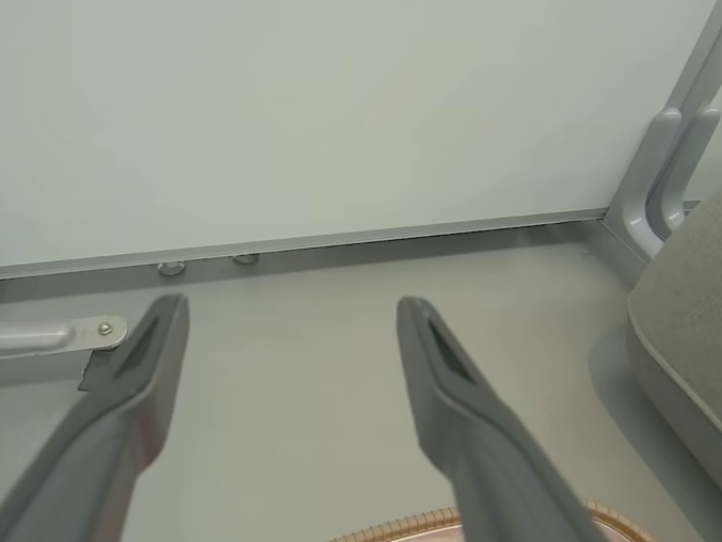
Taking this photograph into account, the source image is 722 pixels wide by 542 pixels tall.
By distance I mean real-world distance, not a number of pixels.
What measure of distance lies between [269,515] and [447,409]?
0.478 metres

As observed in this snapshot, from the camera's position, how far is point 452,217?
75.4 centimetres

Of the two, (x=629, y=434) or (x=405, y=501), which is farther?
(x=629, y=434)

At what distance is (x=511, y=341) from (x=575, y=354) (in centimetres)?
8.0

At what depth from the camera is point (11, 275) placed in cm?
58.5

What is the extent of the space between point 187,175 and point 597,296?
602 mm

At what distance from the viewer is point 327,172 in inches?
25.19

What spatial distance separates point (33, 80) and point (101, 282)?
0.312 m

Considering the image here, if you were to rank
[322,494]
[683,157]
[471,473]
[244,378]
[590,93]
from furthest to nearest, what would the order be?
[683,157]
[590,93]
[244,378]
[322,494]
[471,473]

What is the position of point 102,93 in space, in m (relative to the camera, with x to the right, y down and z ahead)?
(-0.258, -0.180, 0.489)

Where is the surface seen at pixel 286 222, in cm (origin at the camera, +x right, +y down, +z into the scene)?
(-9.7, -6.4, 67.0)

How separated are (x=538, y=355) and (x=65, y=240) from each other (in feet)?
2.002

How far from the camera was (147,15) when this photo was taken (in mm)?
459

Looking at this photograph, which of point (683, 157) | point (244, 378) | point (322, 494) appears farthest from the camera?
point (683, 157)

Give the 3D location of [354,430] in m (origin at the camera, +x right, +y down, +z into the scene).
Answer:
(-0.007, 0.178, 0.579)

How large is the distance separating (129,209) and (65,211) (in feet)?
0.239

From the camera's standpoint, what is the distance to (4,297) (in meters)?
0.642

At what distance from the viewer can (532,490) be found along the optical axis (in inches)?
2.68

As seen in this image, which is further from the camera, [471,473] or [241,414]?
[241,414]

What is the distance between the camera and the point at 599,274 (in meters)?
0.843

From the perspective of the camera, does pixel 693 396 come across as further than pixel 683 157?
No

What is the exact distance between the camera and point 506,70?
629mm

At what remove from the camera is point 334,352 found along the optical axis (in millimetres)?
659
